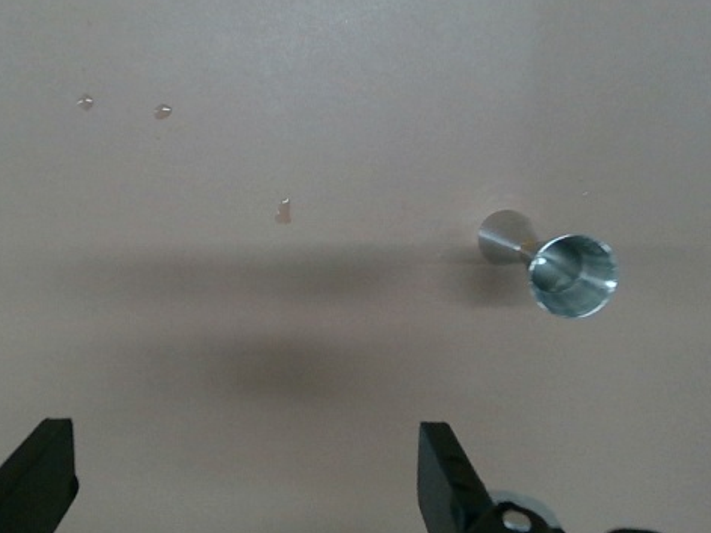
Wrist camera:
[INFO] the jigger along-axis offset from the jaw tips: 18.5cm
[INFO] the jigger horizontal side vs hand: right
